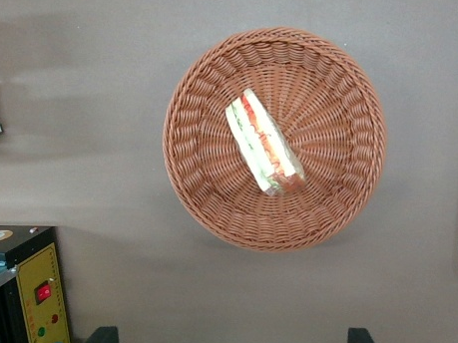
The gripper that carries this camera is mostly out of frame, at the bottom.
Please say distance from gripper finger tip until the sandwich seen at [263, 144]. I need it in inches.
Distance is 12.9 in.
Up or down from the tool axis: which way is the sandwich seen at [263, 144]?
Go up.
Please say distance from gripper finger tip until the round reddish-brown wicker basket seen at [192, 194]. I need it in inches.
Distance is 15.4 in.
